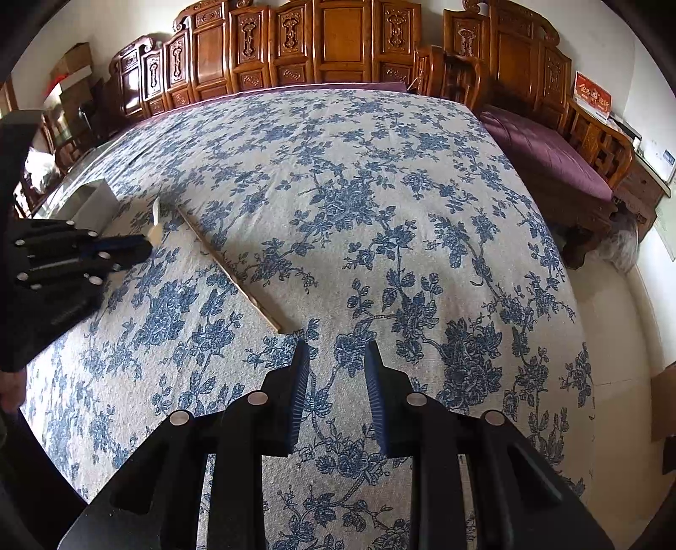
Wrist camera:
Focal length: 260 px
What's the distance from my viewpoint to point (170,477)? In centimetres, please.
It's 4.4 cm away.
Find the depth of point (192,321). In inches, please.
About 6.9 in.
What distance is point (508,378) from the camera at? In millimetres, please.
140 mm from the camera.
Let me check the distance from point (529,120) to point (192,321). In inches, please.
Straight line: 54.1 in.
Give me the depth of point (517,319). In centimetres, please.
It's roughly 16.4 cm from the lens.
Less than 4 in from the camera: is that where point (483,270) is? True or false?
false
